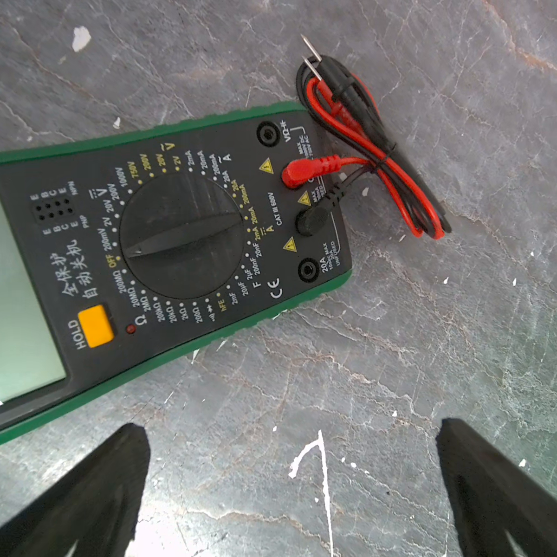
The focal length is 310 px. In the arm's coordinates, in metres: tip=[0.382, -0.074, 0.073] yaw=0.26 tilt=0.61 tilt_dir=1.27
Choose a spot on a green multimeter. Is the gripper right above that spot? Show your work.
Green multimeter: pixel (44, 269)
Spot straight below the gripper: (250, 382)
Offset right in the image: about -0.076 m
Offset up in the image: about 0.049 m
Image right, in the arm's axes = (cos(yaw), sin(yaw)) = (cos(0.26), sin(0.26)) = (0.966, 0.257)
Image up, in the arm's axes = (-sin(yaw), cos(yaw)) = (-0.257, 0.966)
Move = offset right * image right + offset up * image up = -0.076 * (0.966, 0.257) + 0.049 * (-0.257, 0.966) = (-0.086, 0.028) m
New position = tip + move = (0.382, -0.074) + (-0.086, 0.028) = (0.296, -0.046) m
Length of the move = sqrt((-0.086)^2 + 0.028^2) = 0.090 m
Lined up (within 0.02 m)? 0.090 >= 0.02, so no
